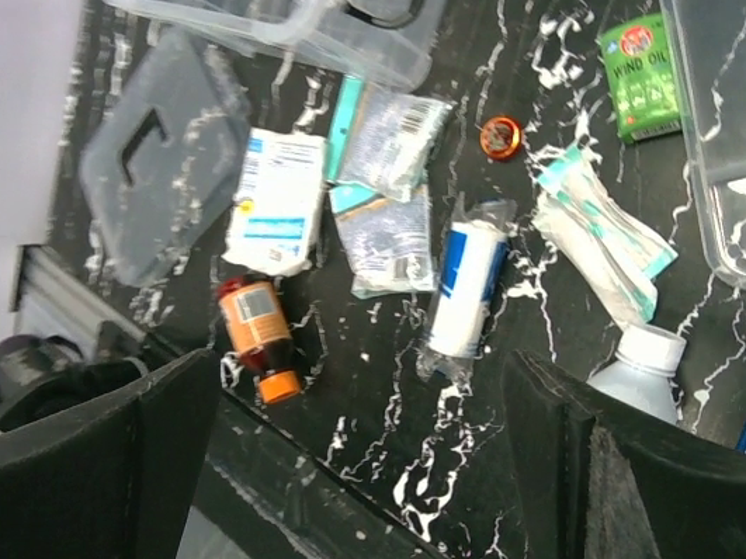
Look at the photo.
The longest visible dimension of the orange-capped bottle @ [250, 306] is 100 mm.
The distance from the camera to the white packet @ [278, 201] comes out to 434 mm.
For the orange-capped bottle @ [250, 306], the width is 41 mm.
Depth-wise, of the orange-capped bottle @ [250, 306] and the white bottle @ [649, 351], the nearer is the white bottle.
